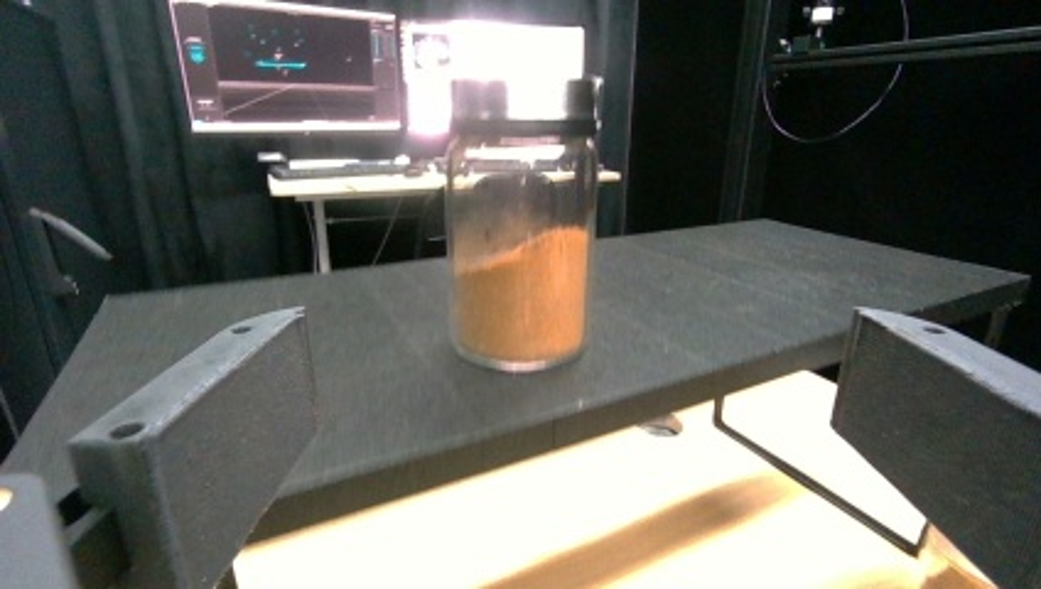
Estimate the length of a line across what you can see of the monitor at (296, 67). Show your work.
Real size ~ 74.9 cm
Edges: (180, 67), (396, 67)
Size in the image = 396 - 180 = 216 px
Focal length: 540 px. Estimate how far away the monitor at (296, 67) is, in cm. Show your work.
Depth = focal length * real size / size in the image = 540 * 74.9 / 216 = 187.2 cm
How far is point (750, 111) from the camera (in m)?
1.261
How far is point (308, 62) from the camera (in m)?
1.964
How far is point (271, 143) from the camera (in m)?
1.944
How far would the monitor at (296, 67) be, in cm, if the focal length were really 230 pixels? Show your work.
Depth = focal length * real size / size in the image = 230 * 74.9 / 216 = 79.8 cm
